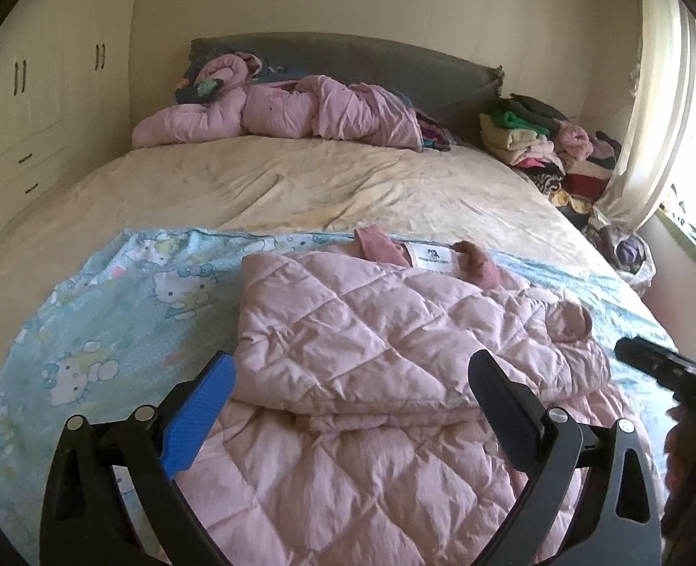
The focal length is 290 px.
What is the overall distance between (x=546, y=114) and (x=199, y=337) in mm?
1934

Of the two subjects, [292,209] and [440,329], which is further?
[292,209]

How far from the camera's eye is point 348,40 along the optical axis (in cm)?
133.2

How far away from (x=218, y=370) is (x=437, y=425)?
20.6 centimetres

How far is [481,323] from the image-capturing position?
10.68 inches

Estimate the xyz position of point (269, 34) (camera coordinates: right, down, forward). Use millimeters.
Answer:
(-522, -1615, 1290)

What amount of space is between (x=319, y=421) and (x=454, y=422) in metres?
0.121

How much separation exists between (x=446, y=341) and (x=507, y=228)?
0.567 metres

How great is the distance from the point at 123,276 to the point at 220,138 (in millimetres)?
939

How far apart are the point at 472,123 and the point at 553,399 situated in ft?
6.148

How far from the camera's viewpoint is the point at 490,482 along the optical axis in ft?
0.574

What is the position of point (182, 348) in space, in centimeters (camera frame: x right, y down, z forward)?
(-18.8, 7.6, 28.2)

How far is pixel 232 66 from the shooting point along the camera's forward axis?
1.009 m

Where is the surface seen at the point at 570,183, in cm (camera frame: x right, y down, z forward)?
(130.0, -57.4, 122.4)

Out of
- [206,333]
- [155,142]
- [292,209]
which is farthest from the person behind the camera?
[155,142]

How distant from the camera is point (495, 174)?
108.5 centimetres

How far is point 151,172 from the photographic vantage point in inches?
28.16

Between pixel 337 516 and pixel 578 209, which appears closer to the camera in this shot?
pixel 337 516

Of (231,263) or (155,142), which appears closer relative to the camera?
(231,263)

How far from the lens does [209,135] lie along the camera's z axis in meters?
1.000

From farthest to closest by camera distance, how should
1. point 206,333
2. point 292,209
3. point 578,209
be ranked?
point 578,209
point 292,209
point 206,333

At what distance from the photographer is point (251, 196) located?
0.607 meters

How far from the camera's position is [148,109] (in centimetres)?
159.4
